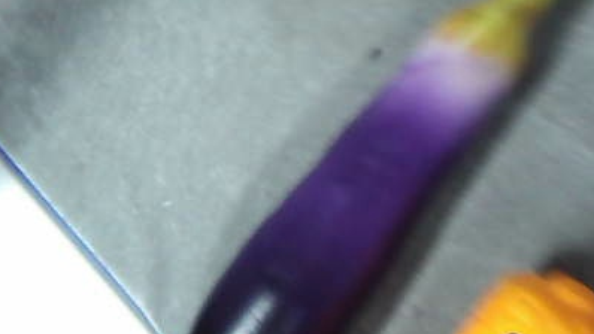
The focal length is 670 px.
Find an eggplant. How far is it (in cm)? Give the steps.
Pixel: (276, 312)
Endpoints: (312, 170), (403, 232)
Size in pixels = √((403 − 312)² + (232 − 170)²) = 110 px
Actual size ≈ 3.9 cm
Depth = focal length × actual size ÷ size in pixels = 670 × 3.9 ÷ 110 = 23.8 cm
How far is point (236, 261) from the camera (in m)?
0.245
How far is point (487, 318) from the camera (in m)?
0.200
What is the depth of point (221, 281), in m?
0.246
